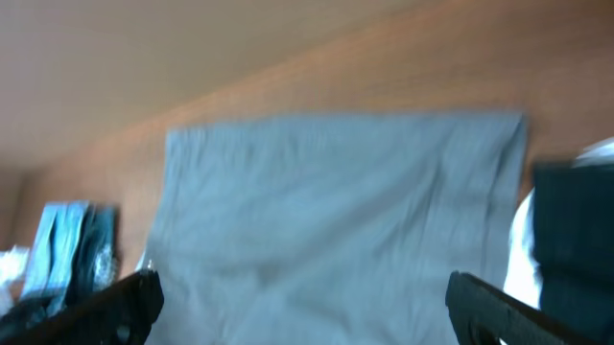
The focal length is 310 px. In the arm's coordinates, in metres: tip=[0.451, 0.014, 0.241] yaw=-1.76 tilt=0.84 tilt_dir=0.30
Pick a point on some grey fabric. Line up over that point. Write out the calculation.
Grey fabric: at (327, 211)
Going straight down, the gripper lands at: (421, 271)
Offset right in the picture ~ -0.101 m
Offset up in the picture ~ 0.067 m
Picture right, in the arm's axes = (cos(yaw), sin(yaw)) = (cos(-1.76), sin(-1.76)) = (-0.188, -0.982)
Picture up, in the arm's axes = (-sin(yaw), cos(yaw)) = (0.982, -0.188)
Move = offset right * picture right + offset up * picture up = -0.101 * (-0.188, -0.982) + 0.067 * (0.982, -0.188) = (0.085, 0.087) m
Target = tip + move = (0.451, 0.014) + (0.085, 0.087) = (0.536, 0.101) m
Distance to move = sqrt(0.085**2 + 0.087**2) = 0.122 m
Lined up before moving (within 0.02 m)? 0.122 >= 0.02, so no
